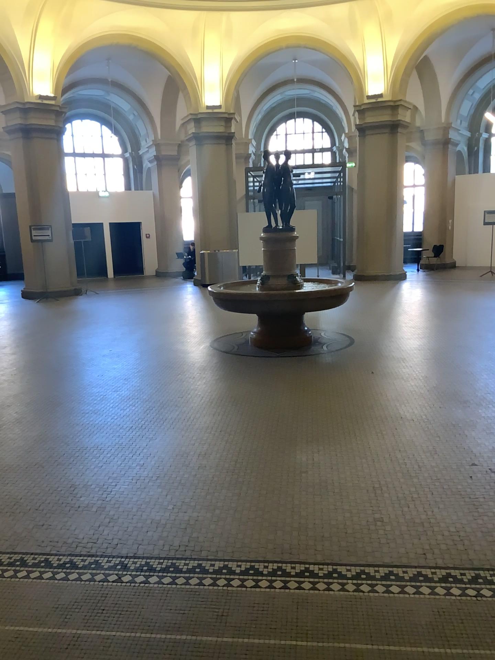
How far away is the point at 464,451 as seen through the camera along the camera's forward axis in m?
3.66

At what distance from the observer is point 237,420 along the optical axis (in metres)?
4.43

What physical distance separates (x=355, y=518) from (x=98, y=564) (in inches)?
51.9

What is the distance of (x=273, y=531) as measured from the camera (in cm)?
279

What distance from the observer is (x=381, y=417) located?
436 centimetres

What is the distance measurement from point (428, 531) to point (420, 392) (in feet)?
7.63

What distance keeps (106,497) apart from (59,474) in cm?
51

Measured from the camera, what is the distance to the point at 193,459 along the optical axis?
3.72 m

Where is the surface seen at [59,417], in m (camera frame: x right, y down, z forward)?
(-1.57, 0.80, 4.59)

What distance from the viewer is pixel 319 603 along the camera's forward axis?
2.25m

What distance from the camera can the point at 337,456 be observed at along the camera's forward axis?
12.1 feet

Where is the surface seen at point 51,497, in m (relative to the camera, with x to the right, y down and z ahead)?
(-1.15, 1.03, 3.24)

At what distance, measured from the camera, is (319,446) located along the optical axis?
12.7 feet

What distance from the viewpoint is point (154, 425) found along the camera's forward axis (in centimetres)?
436

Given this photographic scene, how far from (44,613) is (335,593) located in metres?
1.20

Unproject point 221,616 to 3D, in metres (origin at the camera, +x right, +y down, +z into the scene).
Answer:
(-0.10, 1.18, 2.19)

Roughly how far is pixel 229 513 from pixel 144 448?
1.13m
